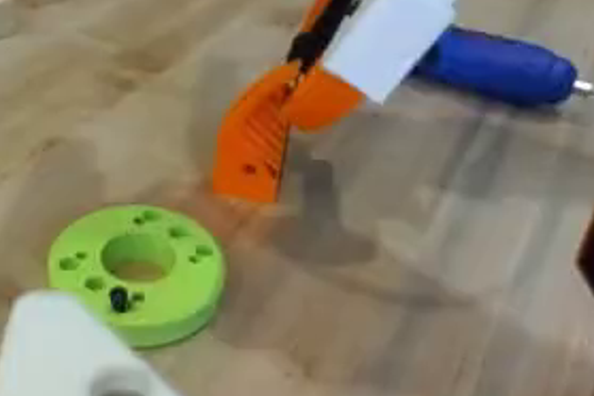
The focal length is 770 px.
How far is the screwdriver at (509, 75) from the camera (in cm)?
55.9
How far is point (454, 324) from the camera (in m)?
0.402
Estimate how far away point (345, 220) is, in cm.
46.2
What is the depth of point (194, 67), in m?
0.591
